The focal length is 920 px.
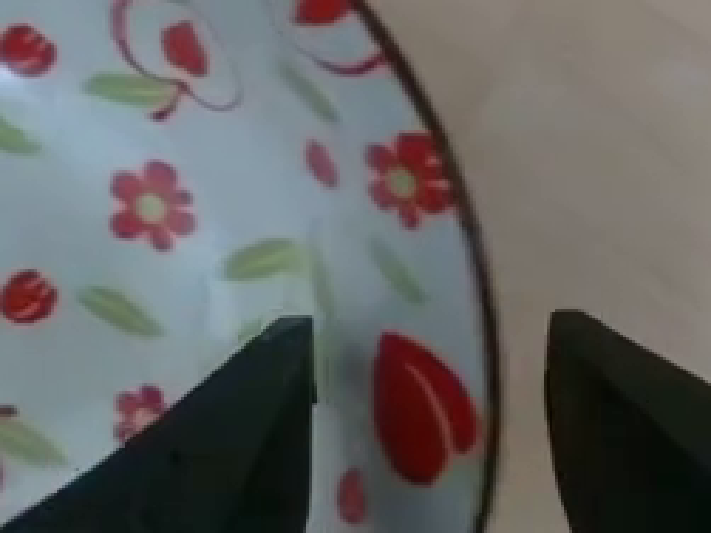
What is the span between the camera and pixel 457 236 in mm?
86

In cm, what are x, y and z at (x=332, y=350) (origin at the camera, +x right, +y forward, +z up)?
(-0.3, 10.9, -1.0)

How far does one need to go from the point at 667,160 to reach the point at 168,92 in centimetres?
7.3

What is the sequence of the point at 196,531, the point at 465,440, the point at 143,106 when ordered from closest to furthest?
the point at 196,531
the point at 465,440
the point at 143,106

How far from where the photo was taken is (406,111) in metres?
0.084

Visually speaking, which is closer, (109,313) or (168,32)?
(168,32)

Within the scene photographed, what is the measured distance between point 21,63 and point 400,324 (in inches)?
2.34

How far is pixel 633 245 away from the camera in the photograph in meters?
0.137

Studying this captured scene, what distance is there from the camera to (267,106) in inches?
4.07

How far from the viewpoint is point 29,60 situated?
113 mm

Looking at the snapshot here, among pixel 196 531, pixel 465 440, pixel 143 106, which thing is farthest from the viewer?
pixel 143 106

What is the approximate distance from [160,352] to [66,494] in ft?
0.216

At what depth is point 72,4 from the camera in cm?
10.4

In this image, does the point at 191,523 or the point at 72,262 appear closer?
the point at 191,523

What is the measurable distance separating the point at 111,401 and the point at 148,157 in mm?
36

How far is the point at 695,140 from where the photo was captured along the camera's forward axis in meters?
0.134

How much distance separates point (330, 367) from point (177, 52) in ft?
0.136

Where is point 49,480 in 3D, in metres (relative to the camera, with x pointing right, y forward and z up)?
(-0.044, 0.132, -0.030)

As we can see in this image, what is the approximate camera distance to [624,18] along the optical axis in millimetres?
132

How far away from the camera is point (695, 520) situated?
7.2 centimetres

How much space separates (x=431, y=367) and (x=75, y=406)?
0.204 ft

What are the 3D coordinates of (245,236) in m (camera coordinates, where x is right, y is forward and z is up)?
(-0.015, 0.120, 0.004)
